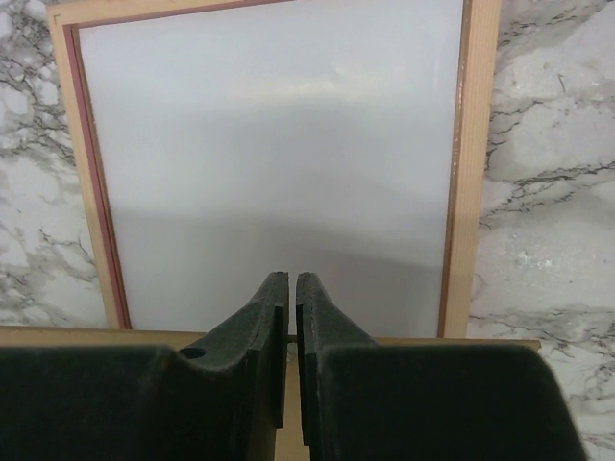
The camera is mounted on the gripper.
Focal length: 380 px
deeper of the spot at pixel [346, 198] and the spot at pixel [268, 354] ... the spot at pixel [346, 198]
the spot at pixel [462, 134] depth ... 9.5in
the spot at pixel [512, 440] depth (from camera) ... 1.1in
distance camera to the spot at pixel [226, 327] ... 3.6in
